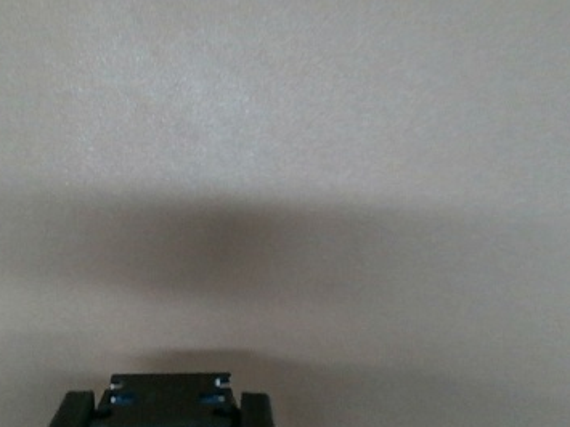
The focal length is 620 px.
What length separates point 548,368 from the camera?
0.220 m

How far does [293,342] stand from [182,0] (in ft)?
0.392

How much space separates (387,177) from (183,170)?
0.067 m

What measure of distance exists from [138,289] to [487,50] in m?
0.139

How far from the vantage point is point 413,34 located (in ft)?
0.682

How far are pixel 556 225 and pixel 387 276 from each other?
5.8 centimetres

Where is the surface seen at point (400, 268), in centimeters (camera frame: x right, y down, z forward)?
(3.8, 1.8, 21.3)

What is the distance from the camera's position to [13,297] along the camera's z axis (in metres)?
0.202

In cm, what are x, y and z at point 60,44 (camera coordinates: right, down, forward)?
(-7.4, -5.6, 19.8)

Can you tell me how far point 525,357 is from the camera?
0.219m

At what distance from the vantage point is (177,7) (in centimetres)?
20.0

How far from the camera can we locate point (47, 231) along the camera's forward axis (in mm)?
202

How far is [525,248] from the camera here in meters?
0.216

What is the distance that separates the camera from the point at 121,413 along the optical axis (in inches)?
5.64

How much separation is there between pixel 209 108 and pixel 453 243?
0.303 feet

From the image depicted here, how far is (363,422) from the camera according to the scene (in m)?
0.216

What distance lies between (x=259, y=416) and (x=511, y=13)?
15.2 cm

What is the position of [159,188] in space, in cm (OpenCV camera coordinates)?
(-4.2, -0.8, 20.4)
